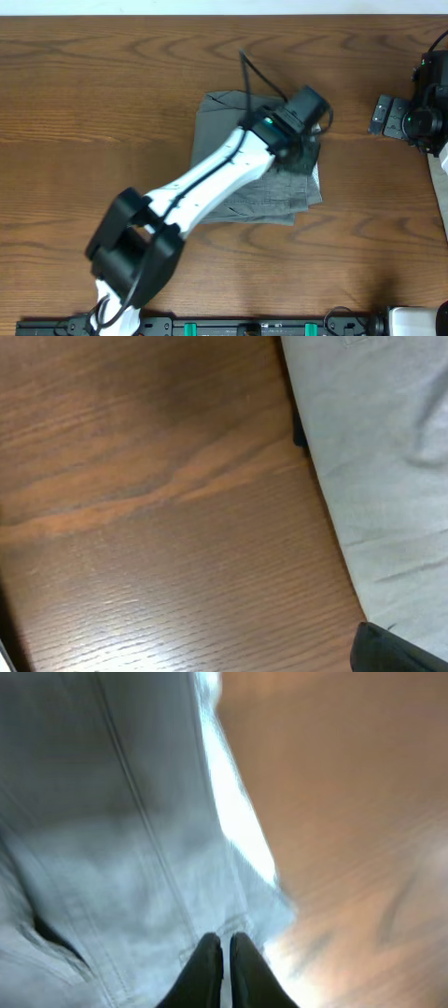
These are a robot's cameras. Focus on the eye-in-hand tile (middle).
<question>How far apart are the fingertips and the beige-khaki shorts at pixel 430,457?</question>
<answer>0.224 m</answer>
